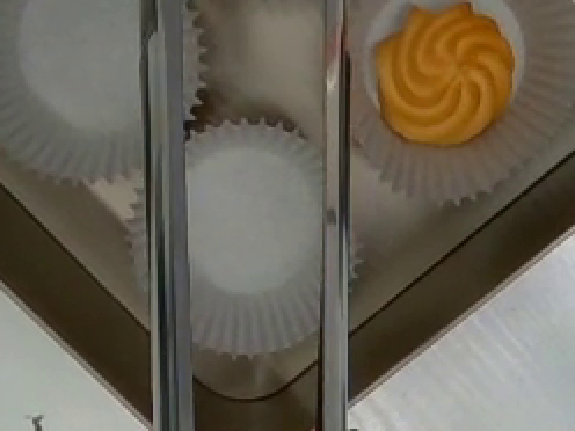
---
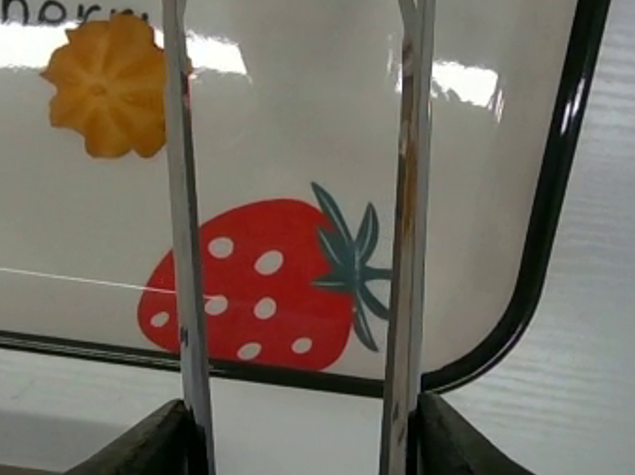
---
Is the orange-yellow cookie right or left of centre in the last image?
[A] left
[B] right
[A] left
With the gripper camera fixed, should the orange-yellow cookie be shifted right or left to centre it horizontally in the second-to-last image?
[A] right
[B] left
[B] left
